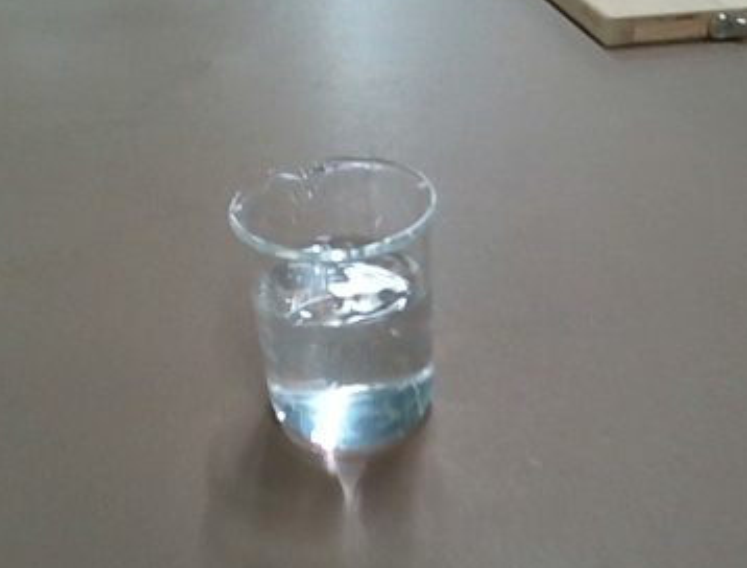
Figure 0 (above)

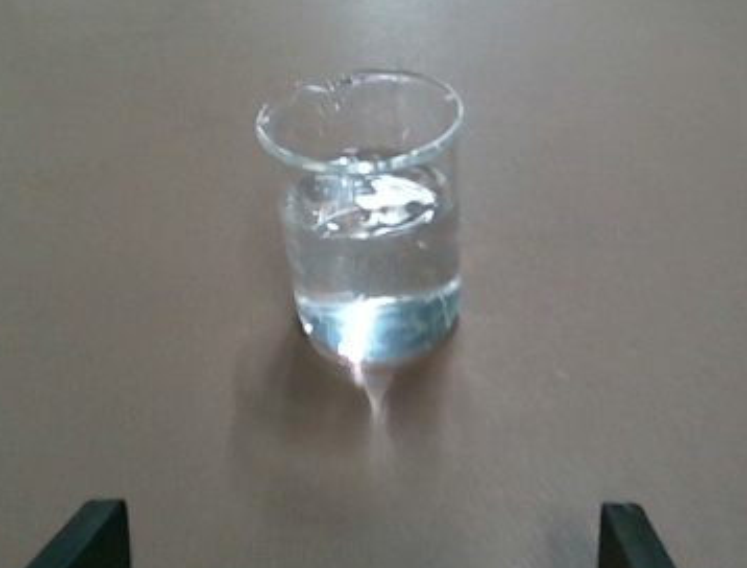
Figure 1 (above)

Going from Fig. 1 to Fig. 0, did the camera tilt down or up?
Up.
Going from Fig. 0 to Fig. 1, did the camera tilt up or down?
Down.
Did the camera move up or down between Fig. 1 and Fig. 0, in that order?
Up.
